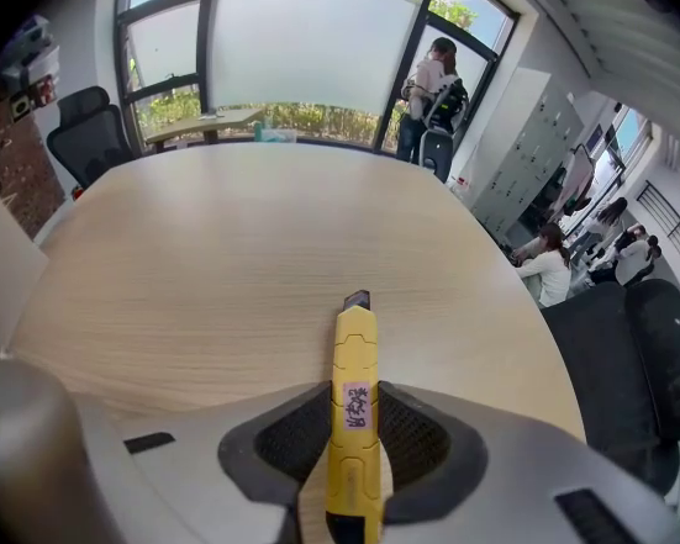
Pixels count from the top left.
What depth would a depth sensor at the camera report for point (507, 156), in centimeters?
123.8 cm.
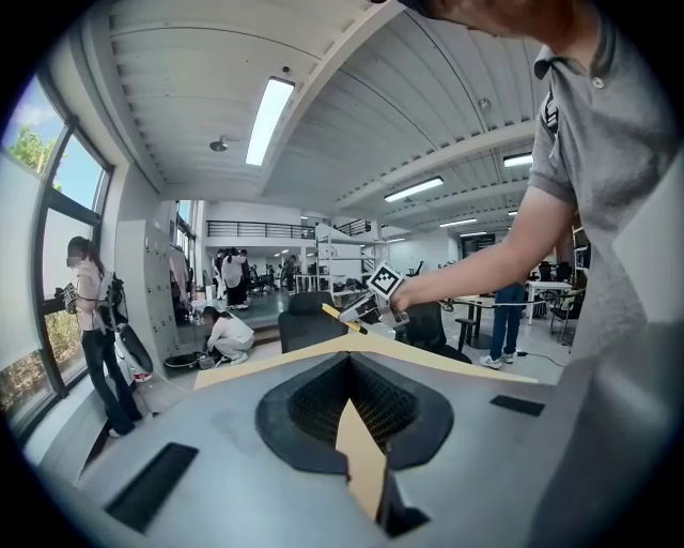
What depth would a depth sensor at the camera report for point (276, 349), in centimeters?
232.9 cm.
